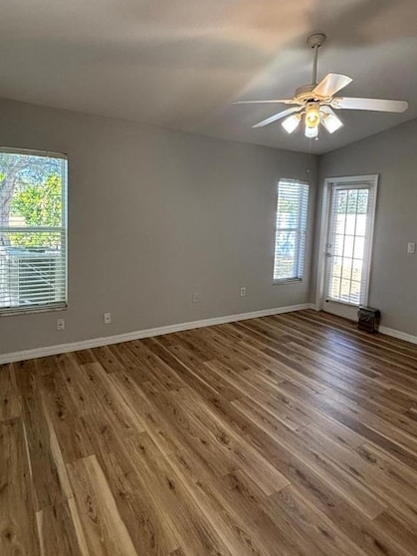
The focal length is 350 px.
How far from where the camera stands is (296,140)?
4733 mm

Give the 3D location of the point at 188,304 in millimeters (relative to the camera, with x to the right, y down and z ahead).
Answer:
(-258, 312, 4608)

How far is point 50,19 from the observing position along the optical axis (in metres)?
1.93

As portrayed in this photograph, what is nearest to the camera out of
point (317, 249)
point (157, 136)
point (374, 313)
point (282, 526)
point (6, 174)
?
point (282, 526)

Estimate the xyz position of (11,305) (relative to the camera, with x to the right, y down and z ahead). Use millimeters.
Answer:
(-1924, 242, 3435)

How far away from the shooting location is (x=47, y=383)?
312 cm

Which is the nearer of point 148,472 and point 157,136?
point 148,472

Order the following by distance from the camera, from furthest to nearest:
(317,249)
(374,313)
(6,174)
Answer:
(317,249)
(374,313)
(6,174)

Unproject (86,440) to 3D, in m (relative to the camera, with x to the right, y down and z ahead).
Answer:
(-0.81, 1.06, 2.41)

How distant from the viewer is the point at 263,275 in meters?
5.27

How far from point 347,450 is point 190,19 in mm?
2930

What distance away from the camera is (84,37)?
2.14m

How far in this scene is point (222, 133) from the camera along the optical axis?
14.0 ft

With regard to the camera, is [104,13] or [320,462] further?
[320,462]

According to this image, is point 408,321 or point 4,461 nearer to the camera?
point 4,461

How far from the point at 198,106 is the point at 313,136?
146 cm

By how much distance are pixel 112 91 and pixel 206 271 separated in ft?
8.04

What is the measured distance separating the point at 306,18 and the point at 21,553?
3.24 meters

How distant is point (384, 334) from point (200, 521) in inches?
149

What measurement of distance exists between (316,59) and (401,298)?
3230 mm

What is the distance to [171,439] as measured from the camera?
2.45 meters

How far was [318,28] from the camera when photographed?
222 centimetres

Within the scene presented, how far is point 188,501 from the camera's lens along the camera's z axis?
1.95 m
